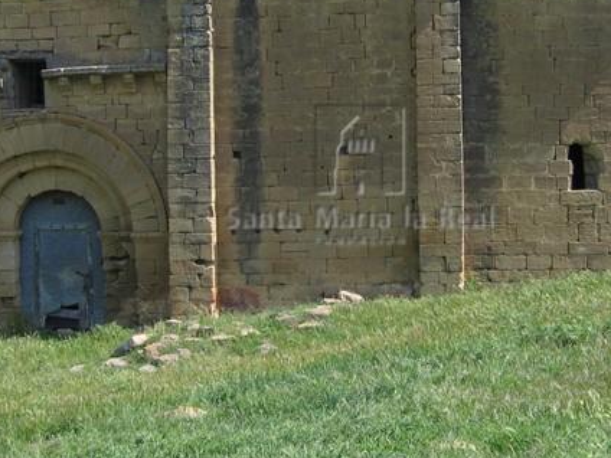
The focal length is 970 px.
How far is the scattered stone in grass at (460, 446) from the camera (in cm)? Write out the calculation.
Edge pixels: (439, 445), (477, 449)
True size ≈ 22.4 cm
Size in pixels = √((477 − 439)² + (449 − 445)²) = 38 px
Distance from the camera = focal length × true size ÷ size in pixels = 970 × 22.4 ÷ 38 = 571.8 cm
